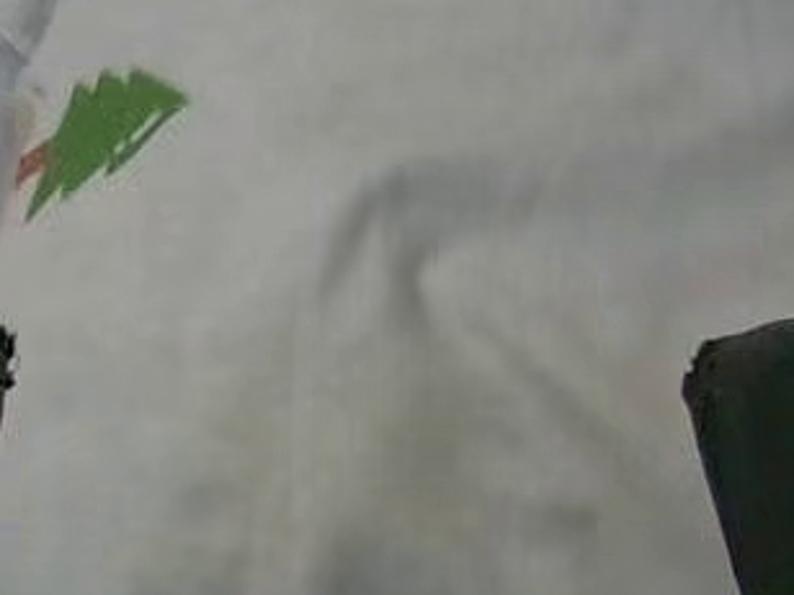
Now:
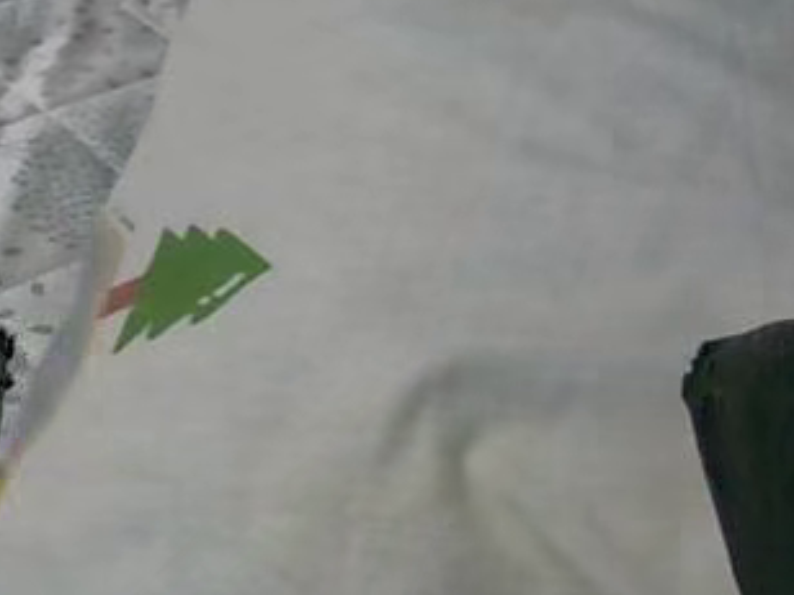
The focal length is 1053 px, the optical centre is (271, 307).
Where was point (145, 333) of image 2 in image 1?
[58, 194]
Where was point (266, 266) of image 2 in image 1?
[185, 100]
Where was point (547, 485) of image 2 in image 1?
[516, 298]
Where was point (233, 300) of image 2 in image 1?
[150, 141]
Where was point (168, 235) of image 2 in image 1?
[80, 89]
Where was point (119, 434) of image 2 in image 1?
[36, 303]
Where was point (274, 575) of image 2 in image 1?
[215, 432]
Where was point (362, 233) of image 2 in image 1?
[289, 53]
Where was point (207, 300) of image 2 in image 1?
[122, 146]
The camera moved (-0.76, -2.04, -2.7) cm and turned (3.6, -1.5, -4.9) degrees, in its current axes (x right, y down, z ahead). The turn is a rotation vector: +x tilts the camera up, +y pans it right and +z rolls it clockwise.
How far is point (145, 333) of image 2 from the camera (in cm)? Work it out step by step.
Same point in image 1: (58, 194)
Lens distortion: small
With the camera's turn undone = (58, 194) rotated by (-3.6, 1.5, 4.9) degrees = (95, 244)
Parallax in y = 244 - 333 = -89 px
Pixels from centre = 244 - 307 = -63 px
Depth = (focal length · move down - pixels from centre · move ahead) / parallax = (1053 · (-2.04) - (-63) · (-2.7)) / (-89) = (-2148.12 - 170.1) / (-89) = -2318.22 / (-89) = 26.0 cm
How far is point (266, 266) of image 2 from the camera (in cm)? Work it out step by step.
Same point in image 1: (185, 100)
Lens distortion: small
With the camera's turn undone = (185, 100) rotated by (-3.6, 1.5, 4.9) degrees = (228, 163)
Parallax in y = 163 - 266 = -103 px
Pixels from centre = 163 - 307 = -144 px
Depth = (focal length · move down - pixels from centre · move ahead) / parallax = (1053 · (-2.04) - (-144) · (-2.7)) / (-103) = (-2148.12 - 388.8) / (-103) = -2536.92 / (-103) = 24.6 cm
